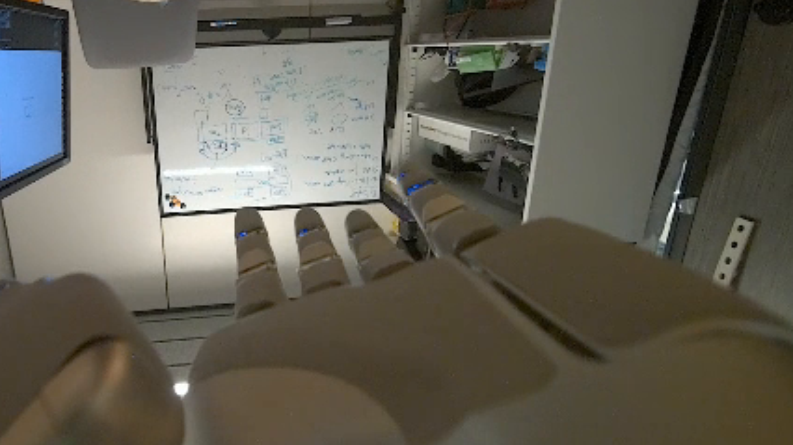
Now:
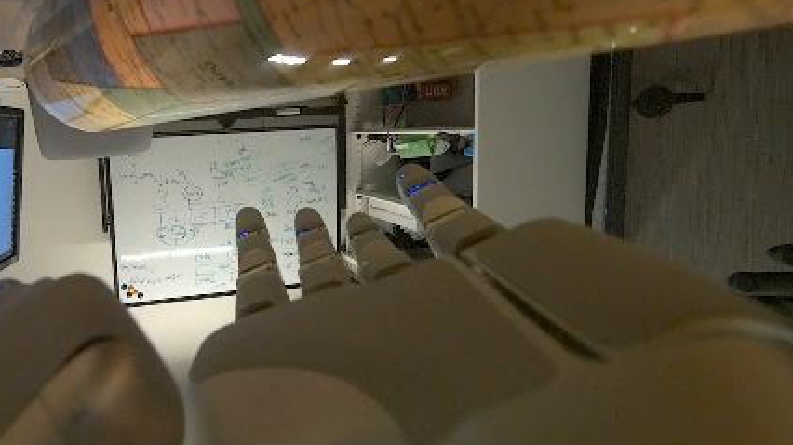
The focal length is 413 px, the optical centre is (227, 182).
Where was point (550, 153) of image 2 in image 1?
[637, 67]
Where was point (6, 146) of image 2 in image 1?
[53, 48]
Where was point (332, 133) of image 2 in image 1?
[385, 45]
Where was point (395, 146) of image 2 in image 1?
[455, 59]
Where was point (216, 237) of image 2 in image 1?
[257, 153]
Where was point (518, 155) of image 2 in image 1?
[598, 68]
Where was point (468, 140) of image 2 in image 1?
[540, 52]
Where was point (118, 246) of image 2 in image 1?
[161, 158]
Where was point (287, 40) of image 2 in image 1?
out of view
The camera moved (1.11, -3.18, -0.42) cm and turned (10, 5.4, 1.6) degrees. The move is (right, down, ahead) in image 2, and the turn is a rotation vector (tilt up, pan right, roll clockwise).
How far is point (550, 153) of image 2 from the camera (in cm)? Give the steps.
In image 1: (637, 67)
Lens distortion: small, but non-square pixels can throw off triangulation
Depth: about 142.0 cm
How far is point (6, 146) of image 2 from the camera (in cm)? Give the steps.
In image 1: (53, 48)
Lens distortion: small, but non-square pixels can throw off triangulation
Depth: about 100.6 cm
